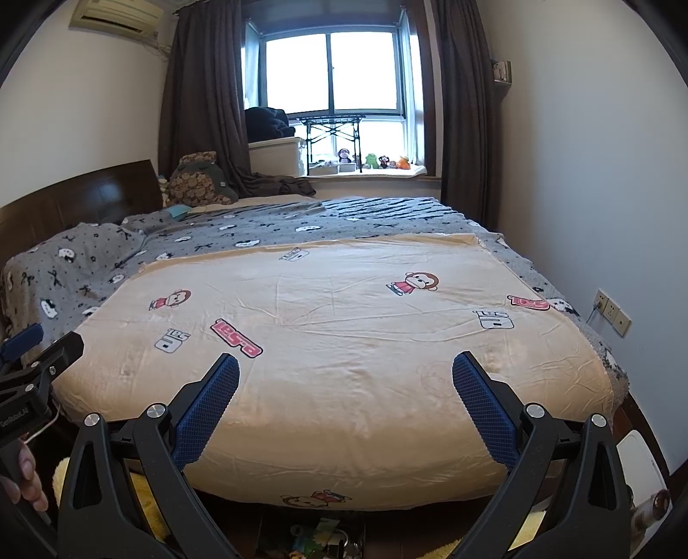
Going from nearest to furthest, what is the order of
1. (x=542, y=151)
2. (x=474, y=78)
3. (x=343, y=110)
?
(x=542, y=151) < (x=474, y=78) < (x=343, y=110)

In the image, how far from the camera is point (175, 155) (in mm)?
1616

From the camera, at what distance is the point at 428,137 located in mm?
1653

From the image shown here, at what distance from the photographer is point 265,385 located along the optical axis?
332 mm

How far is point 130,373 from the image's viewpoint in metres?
0.334

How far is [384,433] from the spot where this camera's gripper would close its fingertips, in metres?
0.203

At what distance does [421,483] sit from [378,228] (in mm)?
782

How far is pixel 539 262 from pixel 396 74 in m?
2.169

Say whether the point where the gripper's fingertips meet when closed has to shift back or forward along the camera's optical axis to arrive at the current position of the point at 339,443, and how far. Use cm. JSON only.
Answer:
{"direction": "forward", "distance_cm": 14.0}

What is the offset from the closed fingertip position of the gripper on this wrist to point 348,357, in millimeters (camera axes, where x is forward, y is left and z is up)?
(247, -7, -73)

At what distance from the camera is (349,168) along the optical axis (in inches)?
81.87

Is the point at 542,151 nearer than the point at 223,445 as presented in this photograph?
No

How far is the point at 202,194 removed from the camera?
1.643m

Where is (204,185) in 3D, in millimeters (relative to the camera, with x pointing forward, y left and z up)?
(1621, 996, 697)

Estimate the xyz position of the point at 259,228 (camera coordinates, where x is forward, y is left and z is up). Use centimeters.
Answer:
(103.4, 34.4, 22.5)

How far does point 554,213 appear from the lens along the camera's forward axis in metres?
1.132

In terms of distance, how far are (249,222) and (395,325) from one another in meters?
0.964

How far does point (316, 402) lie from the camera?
0.308 meters

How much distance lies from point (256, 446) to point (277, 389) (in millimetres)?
84

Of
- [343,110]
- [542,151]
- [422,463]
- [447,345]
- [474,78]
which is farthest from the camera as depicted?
[343,110]

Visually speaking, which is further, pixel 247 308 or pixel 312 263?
pixel 312 263

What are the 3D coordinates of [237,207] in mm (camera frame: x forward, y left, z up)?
(1551, 673, 478)

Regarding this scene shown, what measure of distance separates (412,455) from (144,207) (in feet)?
6.416

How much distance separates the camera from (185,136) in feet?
5.112

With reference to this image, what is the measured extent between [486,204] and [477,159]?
13.63 inches

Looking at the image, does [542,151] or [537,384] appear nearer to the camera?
[537,384]

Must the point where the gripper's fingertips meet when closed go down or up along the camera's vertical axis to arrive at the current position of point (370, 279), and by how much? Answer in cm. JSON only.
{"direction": "up", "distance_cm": 4.4}
